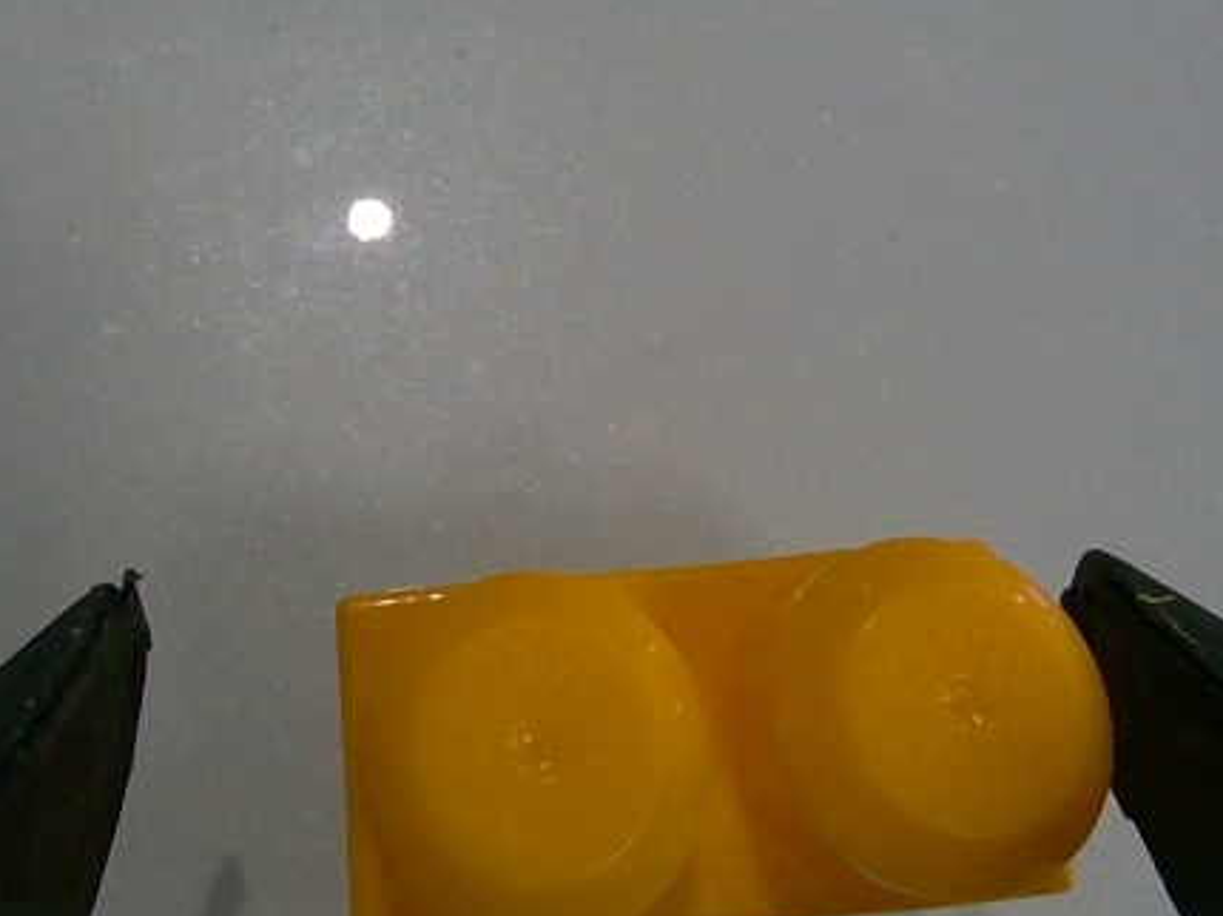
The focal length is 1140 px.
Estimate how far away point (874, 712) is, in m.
0.082
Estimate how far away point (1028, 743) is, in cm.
8.2
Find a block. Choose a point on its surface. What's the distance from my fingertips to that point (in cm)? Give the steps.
Where the fingertips would meet: pixel (573, 566), depth ~ 10.2 cm
Block: pixel (866, 729), depth ~ 8.2 cm
Ahead = object depth - fingertip depth = 8.2 - 10.2 = -2.0 cm
Right of the fingertips ~ 2.0 cm
Down from the fingertips ~ 0.8 cm
Distance = sqrt(ahead**2 + right**2 + down**2) = sqrt((-2.0)**2 + 2.0**2 + 0.8**2) = 2.9 cm
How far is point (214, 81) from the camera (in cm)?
17.7
